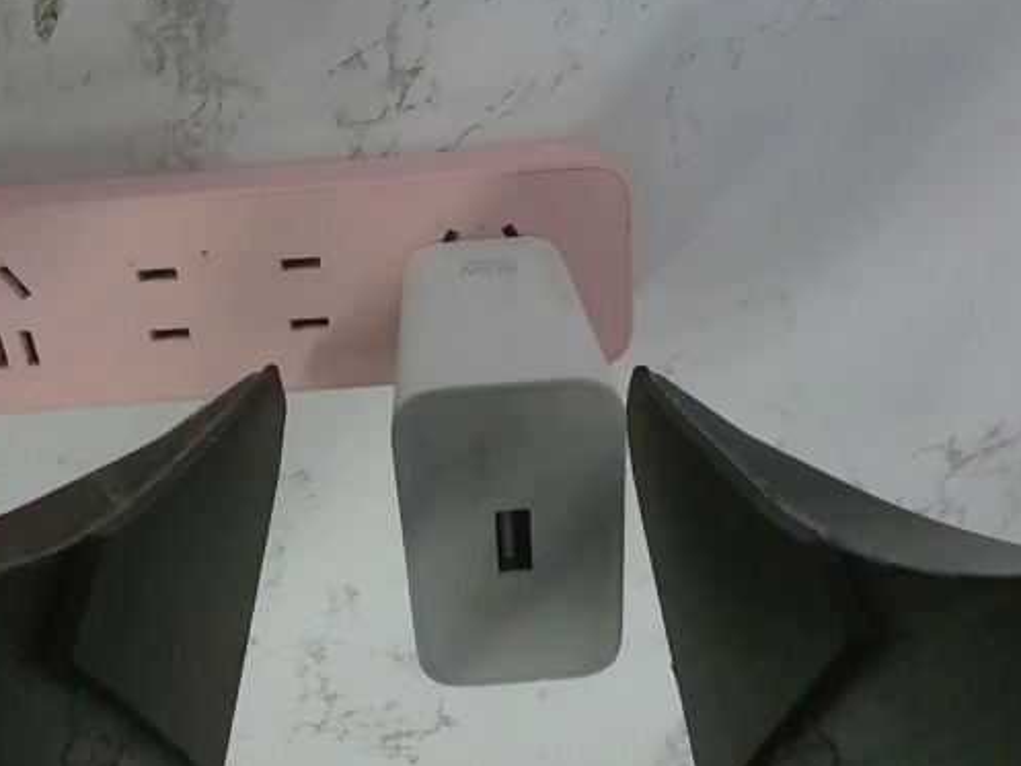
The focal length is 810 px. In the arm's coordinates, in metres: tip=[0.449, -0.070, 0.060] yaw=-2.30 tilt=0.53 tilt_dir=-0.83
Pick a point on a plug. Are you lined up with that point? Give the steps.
Plug: pixel (506, 436)
Going straight down, the gripper lands at: (454, 397)
Error right in the picture ≈ 0.005 m
Error up in the picture ≈ 0.014 m (measured parallel to the ground, though from here the point appears below the landing spot)
Picture right, in the arm's axes = (cos(yaw), sin(yaw)) = (cos(-2.30), sin(-2.30)) = (-0.666, -0.746)
Picture up, in the arm's axes = (-sin(yaw), cos(yaw)) = (0.746, -0.666)
Move = error right * picture right + error up * picture up = 0.005 * (-0.666, -0.746) + 0.014 * (0.746, -0.666) = (0.007, -0.013) m
New position = tip + move = (0.449, -0.070) + (0.007, -0.013) = (0.456, -0.083) m
Distance to move = sqrt(0.007^2 + (-0.013)^2) = 0.015 m
Lined up (within 0.02 m)? 0.015 < 0.02, so yes
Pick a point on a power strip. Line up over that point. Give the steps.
Power strip: pixel (146, 288)
Going straight down, the gripper lands at: (454, 397)
Error right in the picture ≈ -0.059 m
Error up in the picture ≈ 0.016 m
Picture right, in the arm's axes = (cos(yaw), sin(yaw)) = (cos(-2.30), sin(-2.30)) = (-0.666, -0.746)
Picture up, in the arm's axes = (-sin(yaw), cos(yaw)) = (0.746, -0.666)
Move = error right * picture right + error up * picture up = -0.059 * (-0.666, -0.746) + 0.016 * (0.746, -0.666) = (0.051, 0.033) m
New position = tip + move = (0.449, -0.070) + (0.051, 0.033) = (0.500, -0.037) m
Distance to move = sqrt(0.051^2 + 0.033^2) = 0.061 m
Lined up already (within 0.02 m)? 0.061 >= 0.02, so no
